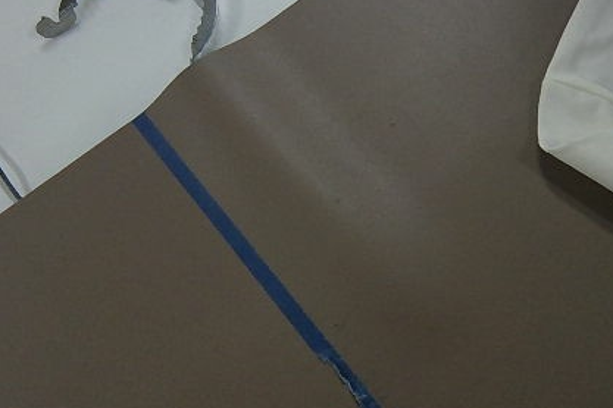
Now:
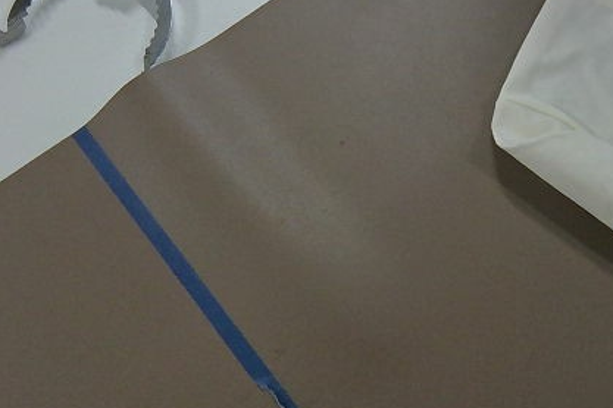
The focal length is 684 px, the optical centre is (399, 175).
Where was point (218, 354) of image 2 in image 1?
[280, 329]
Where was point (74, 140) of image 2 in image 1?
[134, 126]
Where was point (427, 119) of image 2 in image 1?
[474, 100]
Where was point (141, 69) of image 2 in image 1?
[190, 56]
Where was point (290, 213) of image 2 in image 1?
[344, 194]
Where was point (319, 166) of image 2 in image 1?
[371, 148]
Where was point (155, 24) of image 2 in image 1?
[200, 12]
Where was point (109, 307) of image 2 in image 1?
[175, 285]
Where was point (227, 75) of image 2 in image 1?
[278, 61]
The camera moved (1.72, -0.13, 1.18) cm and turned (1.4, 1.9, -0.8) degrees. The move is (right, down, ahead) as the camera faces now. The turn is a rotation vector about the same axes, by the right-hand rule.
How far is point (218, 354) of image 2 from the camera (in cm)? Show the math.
In image 1: (280, 329)
Lens distortion: small
With the camera's turn undone = (280, 329) rotated by (-1.4, -1.9, 0.8) degrees = (253, 346)
Disparity in x = 253 - 218 = 35 px
Pixels from centre = 253 - 399 = -146 px
Depth = (focal length * move right - pixels from centre * move ahead) / disparity = (684 * 1.72 - (-146) * 1.18) / 35 = (1176.48 - (-172.28)) / 35 = 1348.76 / 35 = 38.5 cm
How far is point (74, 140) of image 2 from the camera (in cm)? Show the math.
In image 1: (134, 126)
Lens distortion: small
With the camera's turn undone = (134, 126) rotated by (-1.4, -1.9, 0.8) degrees = (109, 138)
Disparity in x = 109 - 74 = 35 px
Pixels from centre = 109 - 399 = -290 px
Depth = (focal length * move right - pixels from centre * move ahead) / disparity = (684 * 1.72 - (-290) * 1.18) / 35 = (1176.48 - (-342.2)) / 35 = 1518.68 / 35 = 43.4 cm
